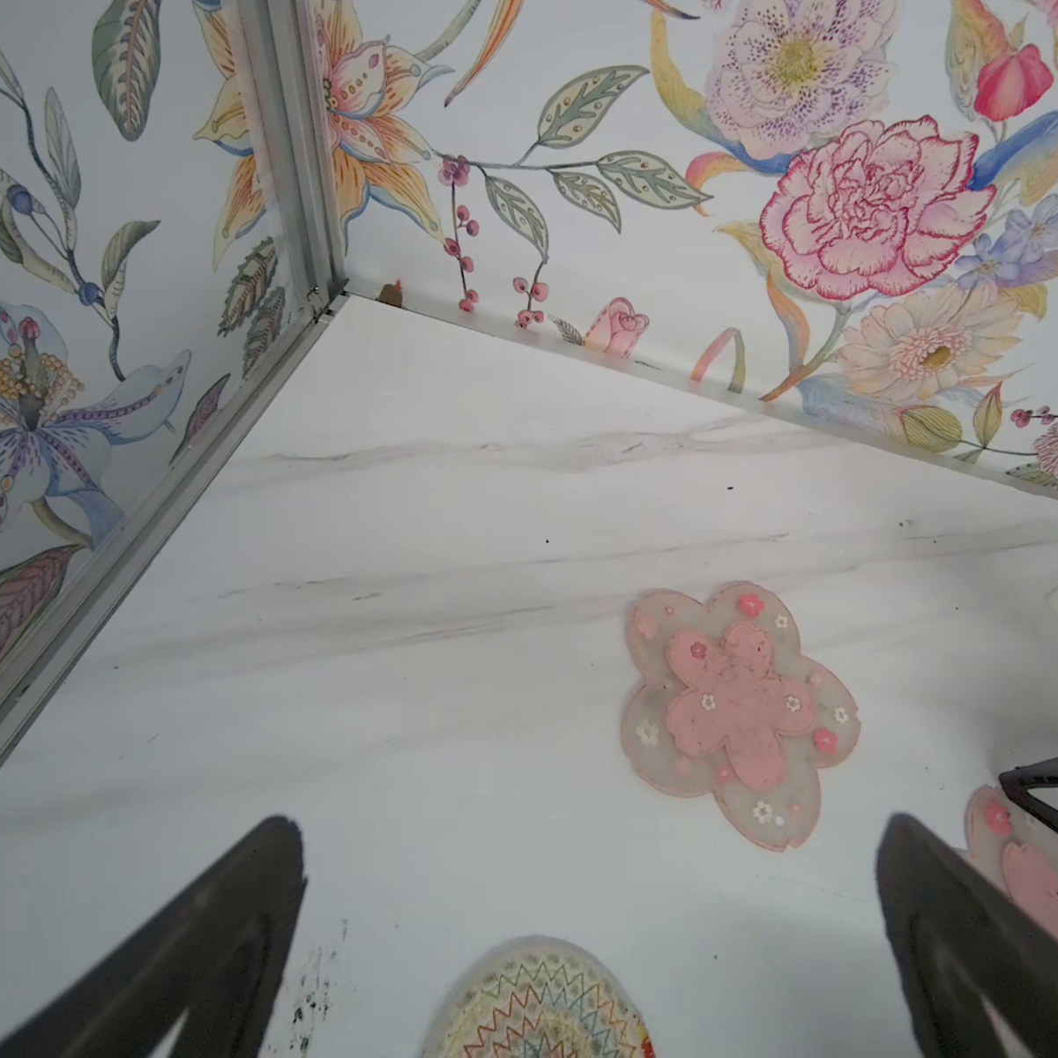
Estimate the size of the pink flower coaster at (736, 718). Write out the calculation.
Real size ≈ 14.4 cm
Edge pixels: (628, 643), (841, 761)
Apparent size = √((841 − 628)² + (761 − 643)²) = 244 px
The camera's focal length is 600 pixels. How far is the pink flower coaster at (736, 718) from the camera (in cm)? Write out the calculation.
Distance = focal length × real size / apparent size = 600 × 14.4 / 244 = 35.4 cm
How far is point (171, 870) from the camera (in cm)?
26.8
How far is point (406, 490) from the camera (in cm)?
41.2
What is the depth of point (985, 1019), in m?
0.08
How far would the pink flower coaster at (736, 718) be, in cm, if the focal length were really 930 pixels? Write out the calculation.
Distance = focal length × real size / apparent size = 930 × 14.4 / 244 = 54.9 cm
